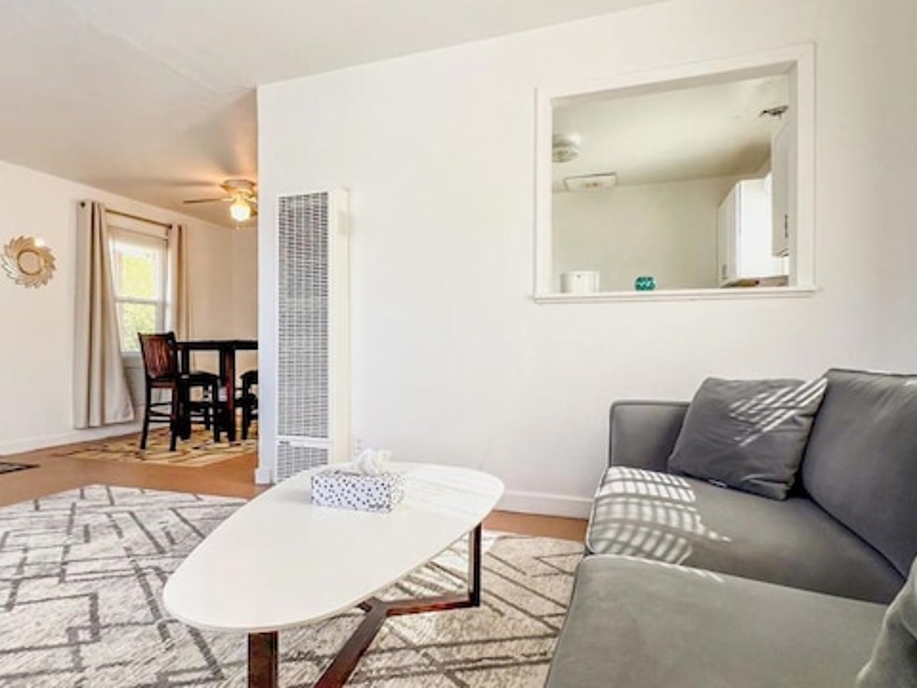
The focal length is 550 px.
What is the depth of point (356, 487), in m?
1.500
